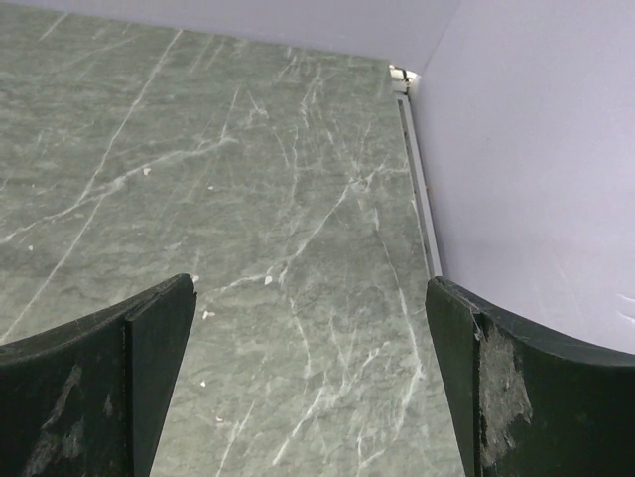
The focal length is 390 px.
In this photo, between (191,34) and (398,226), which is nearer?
(398,226)

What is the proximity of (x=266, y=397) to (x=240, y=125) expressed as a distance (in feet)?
1.109

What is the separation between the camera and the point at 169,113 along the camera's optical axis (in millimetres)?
500

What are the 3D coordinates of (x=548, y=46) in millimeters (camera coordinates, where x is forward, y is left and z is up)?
(378, -218, 185)

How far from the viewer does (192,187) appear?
18.20 inches

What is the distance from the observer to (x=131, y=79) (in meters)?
0.510

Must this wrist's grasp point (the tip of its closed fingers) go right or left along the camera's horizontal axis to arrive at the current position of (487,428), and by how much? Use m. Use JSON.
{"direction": "right", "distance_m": 0.043}

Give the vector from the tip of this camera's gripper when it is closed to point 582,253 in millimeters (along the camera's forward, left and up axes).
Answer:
(179, -223, 1)

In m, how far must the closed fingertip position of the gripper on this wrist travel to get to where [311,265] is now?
0.303

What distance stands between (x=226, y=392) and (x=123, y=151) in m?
0.303

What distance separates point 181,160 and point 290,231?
16.0 centimetres

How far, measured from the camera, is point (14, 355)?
7.3cm

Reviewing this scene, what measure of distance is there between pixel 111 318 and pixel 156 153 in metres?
0.422

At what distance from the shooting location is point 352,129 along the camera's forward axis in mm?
559

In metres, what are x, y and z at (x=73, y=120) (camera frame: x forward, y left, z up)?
(0.465, 0.302, 0.138)

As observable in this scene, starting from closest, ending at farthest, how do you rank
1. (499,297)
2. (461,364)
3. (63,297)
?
(461,364) < (63,297) < (499,297)

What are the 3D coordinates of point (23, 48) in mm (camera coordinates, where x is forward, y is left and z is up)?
(494, 386, 239)

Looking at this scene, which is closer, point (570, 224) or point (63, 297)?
point (570, 224)

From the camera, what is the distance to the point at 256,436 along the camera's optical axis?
363 millimetres

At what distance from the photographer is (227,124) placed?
0.513 m

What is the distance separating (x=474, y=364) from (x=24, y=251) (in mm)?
446

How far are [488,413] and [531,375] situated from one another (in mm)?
25

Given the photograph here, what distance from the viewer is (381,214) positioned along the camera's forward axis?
0.506 m

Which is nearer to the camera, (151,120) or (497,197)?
(497,197)

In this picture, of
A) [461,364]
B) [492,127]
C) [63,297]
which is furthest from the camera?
[492,127]

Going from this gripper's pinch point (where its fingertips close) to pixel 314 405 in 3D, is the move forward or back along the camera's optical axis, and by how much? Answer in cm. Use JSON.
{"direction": "forward", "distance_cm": 23.7}

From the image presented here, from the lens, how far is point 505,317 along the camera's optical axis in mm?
99
